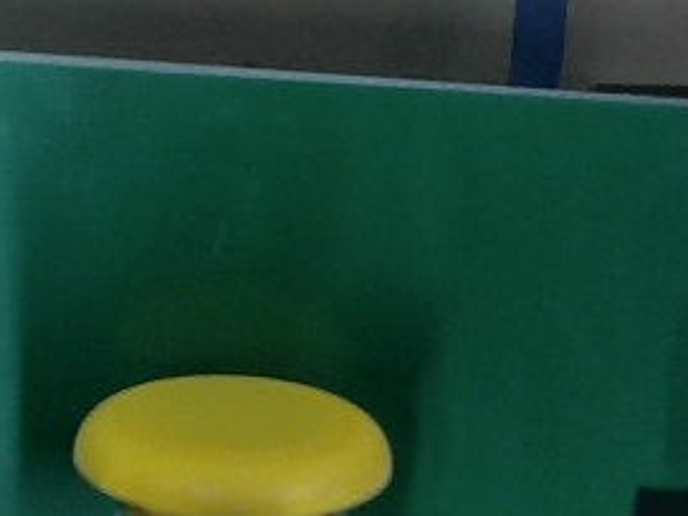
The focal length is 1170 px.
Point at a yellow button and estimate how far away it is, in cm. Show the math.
Position in the image: (221, 459)
Opposite edges: (77, 447), (390, 467)
Span in pixels = √((390 − 77)² + (467 − 447)²) = 314 px
Actual span ≈ 4.0 cm
Distance from the camera = focal length × actual span ÷ span in pixels = 1170 × 4.0 ÷ 314 = 14.9 cm
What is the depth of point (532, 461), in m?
0.164
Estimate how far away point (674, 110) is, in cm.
16.3
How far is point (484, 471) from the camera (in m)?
0.164
